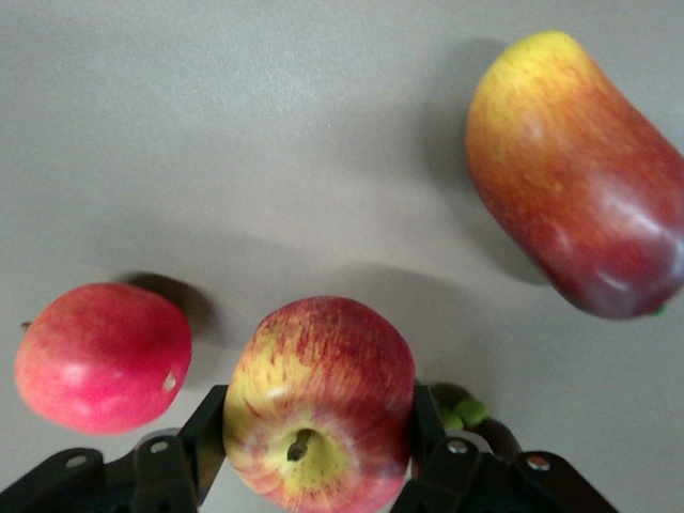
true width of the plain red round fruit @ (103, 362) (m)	0.07
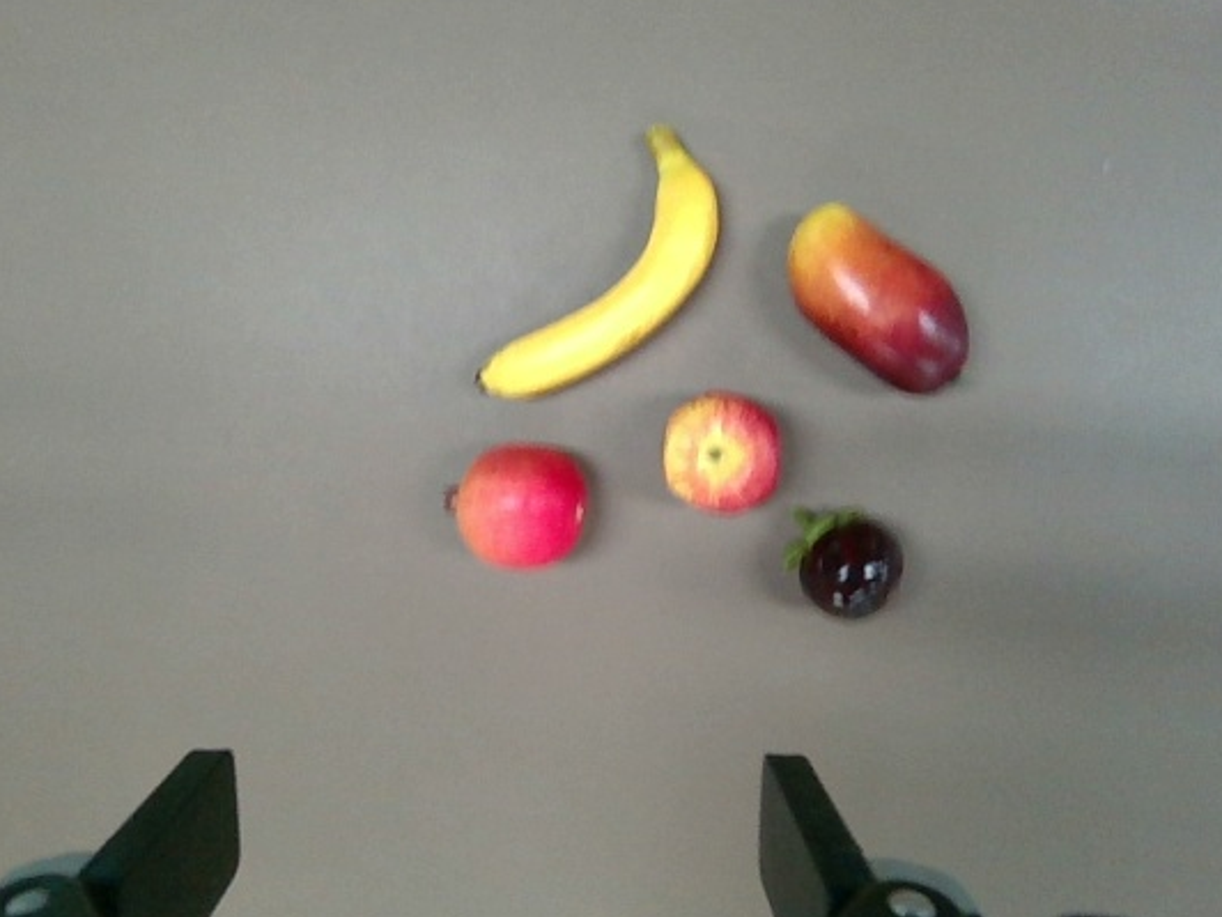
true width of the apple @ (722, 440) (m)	0.06
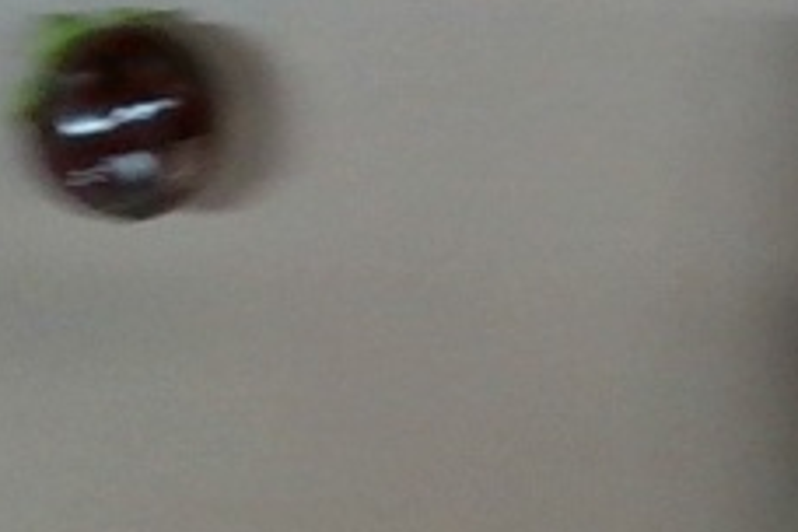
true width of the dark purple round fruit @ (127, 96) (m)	0.05
